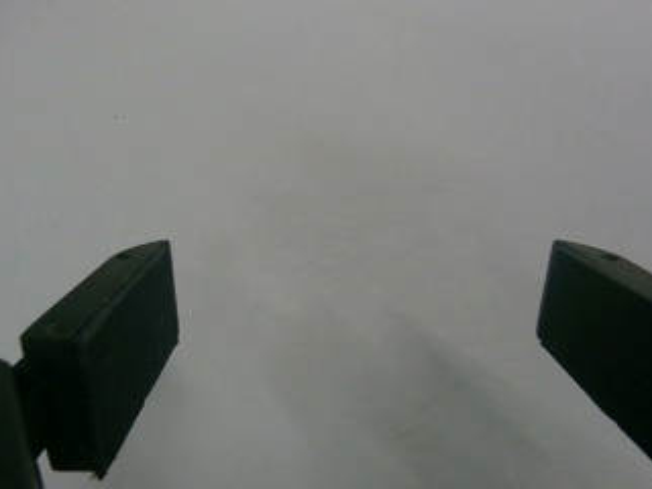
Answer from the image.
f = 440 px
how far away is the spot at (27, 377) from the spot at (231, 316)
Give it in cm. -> 7.3 cm.
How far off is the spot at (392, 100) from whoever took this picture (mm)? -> 183 mm.
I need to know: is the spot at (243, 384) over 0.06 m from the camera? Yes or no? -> Yes.
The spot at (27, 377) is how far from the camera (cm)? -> 6.1 cm.
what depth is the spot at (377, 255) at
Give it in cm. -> 14.5 cm.
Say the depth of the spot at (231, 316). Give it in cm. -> 13.3 cm.
